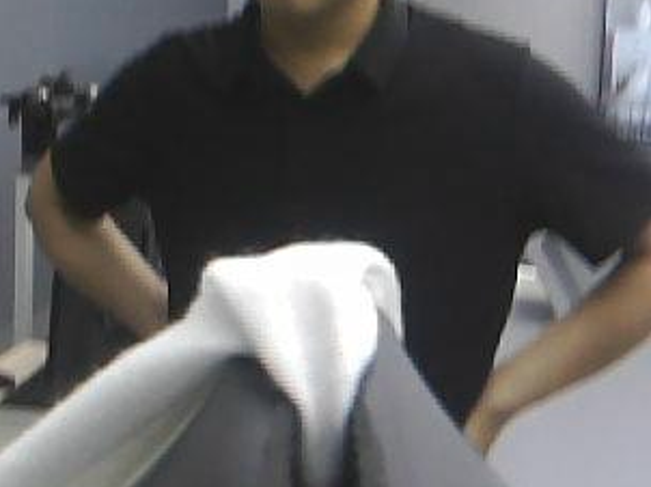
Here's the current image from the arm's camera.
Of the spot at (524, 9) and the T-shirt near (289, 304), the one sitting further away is the spot at (524, 9).
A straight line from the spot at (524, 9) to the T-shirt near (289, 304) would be 190.4 inches long.
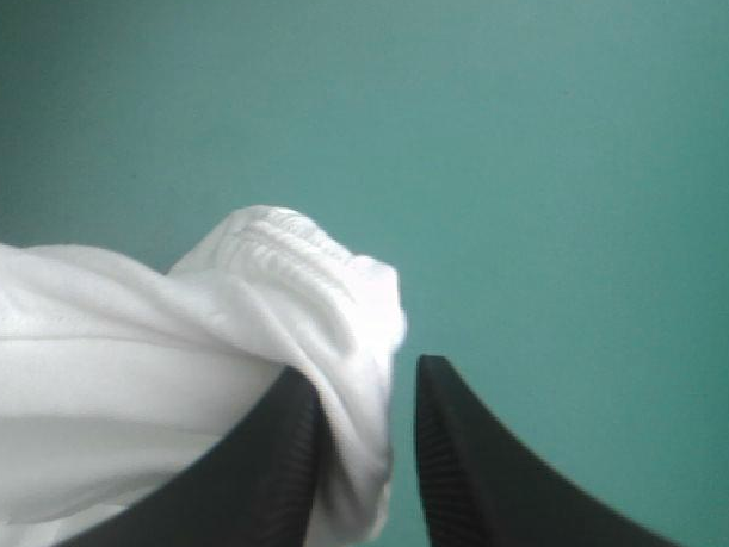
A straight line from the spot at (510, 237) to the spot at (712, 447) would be 6.5 inches long.
